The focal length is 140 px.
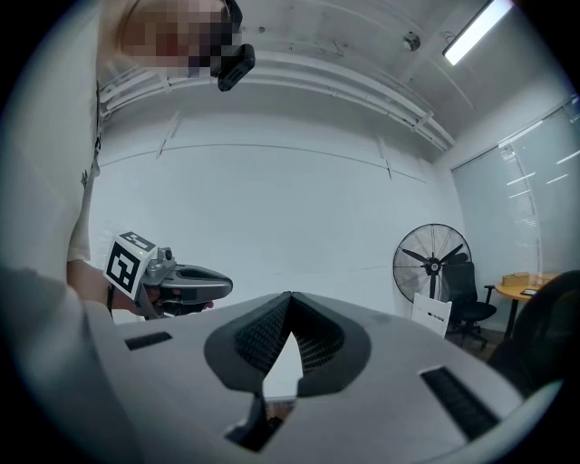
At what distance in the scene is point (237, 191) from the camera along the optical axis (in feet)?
3.48

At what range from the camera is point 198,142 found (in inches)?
42.49

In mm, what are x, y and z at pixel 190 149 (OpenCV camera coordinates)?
(-987, -778, 1055)

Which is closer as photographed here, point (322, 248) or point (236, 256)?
point (236, 256)

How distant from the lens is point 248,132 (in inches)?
46.78

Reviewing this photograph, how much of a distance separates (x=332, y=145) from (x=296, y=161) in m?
0.49

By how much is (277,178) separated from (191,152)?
0.90 m

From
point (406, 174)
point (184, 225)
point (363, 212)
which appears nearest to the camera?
point (184, 225)

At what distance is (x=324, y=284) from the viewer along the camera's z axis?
3.440 feet

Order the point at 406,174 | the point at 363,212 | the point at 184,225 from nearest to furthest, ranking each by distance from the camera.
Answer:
1. the point at 184,225
2. the point at 363,212
3. the point at 406,174

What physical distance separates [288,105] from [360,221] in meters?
1.61

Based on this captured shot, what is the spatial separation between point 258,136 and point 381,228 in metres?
1.53

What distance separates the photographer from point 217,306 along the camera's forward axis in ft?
2.89

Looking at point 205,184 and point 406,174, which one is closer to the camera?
point 205,184

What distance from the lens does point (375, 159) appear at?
1411 mm

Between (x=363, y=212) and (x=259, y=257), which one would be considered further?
(x=363, y=212)

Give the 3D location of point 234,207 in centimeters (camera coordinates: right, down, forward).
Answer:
(-45.3, -16.2, 103.2)

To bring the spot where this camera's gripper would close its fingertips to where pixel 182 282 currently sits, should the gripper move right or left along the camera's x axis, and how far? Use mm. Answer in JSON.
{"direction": "left", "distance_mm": 166}

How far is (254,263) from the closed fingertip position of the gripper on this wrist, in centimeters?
94.6

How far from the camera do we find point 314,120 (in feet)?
4.49

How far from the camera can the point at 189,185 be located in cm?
99.7

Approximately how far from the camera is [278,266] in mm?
1015

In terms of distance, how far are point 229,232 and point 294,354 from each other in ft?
3.64

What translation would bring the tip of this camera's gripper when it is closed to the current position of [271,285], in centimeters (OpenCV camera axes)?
(-14.5, 37.8, 87.4)

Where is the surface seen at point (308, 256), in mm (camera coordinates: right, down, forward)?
(133, 217, 1068)

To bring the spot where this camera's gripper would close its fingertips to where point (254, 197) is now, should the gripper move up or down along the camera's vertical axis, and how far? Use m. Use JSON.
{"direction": "up", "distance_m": 0.308}

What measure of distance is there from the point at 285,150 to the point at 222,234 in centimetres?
93.9
